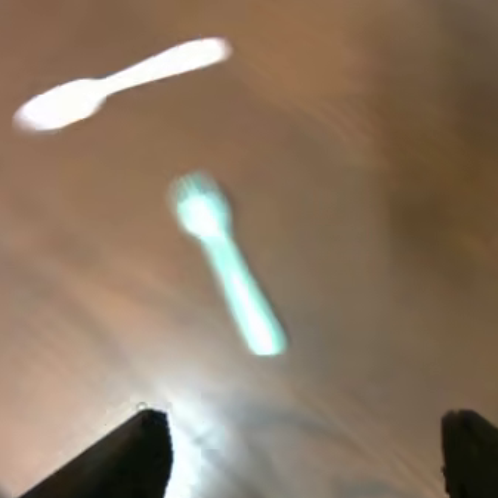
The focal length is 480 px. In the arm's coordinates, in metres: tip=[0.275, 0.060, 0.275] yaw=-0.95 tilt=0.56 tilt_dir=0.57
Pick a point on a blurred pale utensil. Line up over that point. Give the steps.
Blurred pale utensil: pixel (231, 274)
Where the gripper would land: (285, 346)
Gap right in the image ~ -0.044 m
Gap up in the image ~ 0.057 m
Image right, in the arm's axes = (cos(yaw), sin(yaw)) = (cos(-0.95), sin(-0.95)) = (0.582, -0.813)
Image up, in the arm's axes = (-sin(yaw), cos(yaw)) = (0.813, 0.582)
Move = gap right * image right + gap up * image up = -0.044 * (0.582, -0.813) + 0.057 * (0.813, 0.582) = (0.021, 0.069) m
Target = tip + move = (0.275, 0.060) + (0.021, 0.069) = (0.296, 0.129) m
Length of the move = sqrt(0.021**2 + 0.069**2) = 0.072 m
Lined up to begin with (within 0.02 m)? 0.072 >= 0.02, so no
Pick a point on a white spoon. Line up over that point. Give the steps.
White spoon: pixel (118, 82)
Where the gripper would land: (285, 346)
Gap right in the image ~ -0.141 m
Gap up in the image ~ 0.217 m
Image right, in the arm's axes = (cos(yaw), sin(yaw)) = (cos(-0.95), sin(-0.95)) = (0.582, -0.813)
Image up, in the arm's axes = (-sin(yaw), cos(yaw)) = (0.813, 0.582)
Move = gap right * image right + gap up * image up = -0.141 * (0.582, -0.813) + 0.217 * (0.813, 0.582) = (0.094, 0.241) m
Target = tip + move = (0.275, 0.060) + (0.094, 0.241) = (0.369, 0.301) m
Length of the move = sqrt(0.094**2 + 0.241**2) = 0.259 m
Lined up to begin with (within 0.02 m)? 0.259 >= 0.02, so no
